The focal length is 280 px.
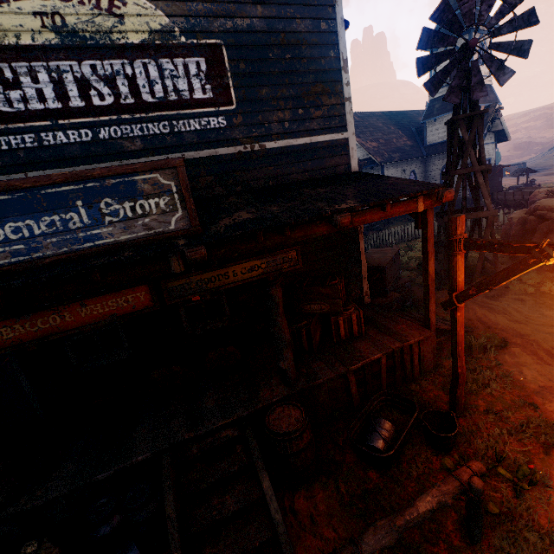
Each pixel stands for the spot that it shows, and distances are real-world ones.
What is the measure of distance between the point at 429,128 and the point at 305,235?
28.1 m

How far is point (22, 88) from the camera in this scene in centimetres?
408

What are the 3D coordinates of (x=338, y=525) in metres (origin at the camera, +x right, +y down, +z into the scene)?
(0.79, 3.15, 3.52)

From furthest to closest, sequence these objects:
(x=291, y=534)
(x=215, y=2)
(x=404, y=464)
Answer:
(x=215, y=2)
(x=404, y=464)
(x=291, y=534)

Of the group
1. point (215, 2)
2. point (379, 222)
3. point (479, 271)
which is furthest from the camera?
point (379, 222)

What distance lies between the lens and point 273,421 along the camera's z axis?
404 centimetres

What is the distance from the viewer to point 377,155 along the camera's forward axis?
23.2 metres

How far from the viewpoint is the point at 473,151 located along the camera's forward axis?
9031mm

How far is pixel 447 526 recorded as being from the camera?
130 inches

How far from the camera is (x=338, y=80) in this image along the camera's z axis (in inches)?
226

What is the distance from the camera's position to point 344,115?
595cm

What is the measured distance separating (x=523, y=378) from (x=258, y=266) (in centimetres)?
549

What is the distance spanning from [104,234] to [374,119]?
30711mm

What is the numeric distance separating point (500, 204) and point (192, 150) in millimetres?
21507

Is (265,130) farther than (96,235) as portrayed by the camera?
Yes

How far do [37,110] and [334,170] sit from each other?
17.3ft

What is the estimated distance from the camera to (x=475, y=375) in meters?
5.36

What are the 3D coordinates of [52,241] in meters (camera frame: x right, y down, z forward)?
(-2.40, -0.37, 2.96)

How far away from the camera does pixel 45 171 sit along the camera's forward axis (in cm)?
435

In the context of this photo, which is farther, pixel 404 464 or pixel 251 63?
pixel 251 63

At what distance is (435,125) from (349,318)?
2686 cm

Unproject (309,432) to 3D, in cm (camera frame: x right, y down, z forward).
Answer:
(47, 225, 402)

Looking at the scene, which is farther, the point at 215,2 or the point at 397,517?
the point at 215,2
